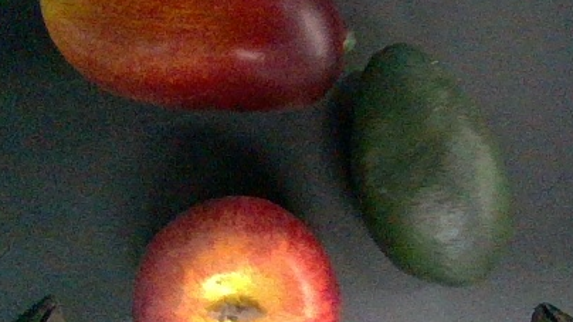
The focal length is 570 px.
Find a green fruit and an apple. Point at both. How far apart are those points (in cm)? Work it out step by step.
Green fruit: pixel (429, 163), depth ≈ 20.0 cm
Apple: pixel (237, 301), depth ≈ 18.4 cm
Offset across the image ≈ 8.1 cm
Depth offset = 20.0 - 18.4 = 1.6 cm
Total distance = √(offset across the image² + depth offset²) = √(8.1² + 1.6²) = 8.3 cm
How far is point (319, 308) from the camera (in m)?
0.189
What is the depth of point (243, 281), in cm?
18.4
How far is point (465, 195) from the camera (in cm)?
19.7
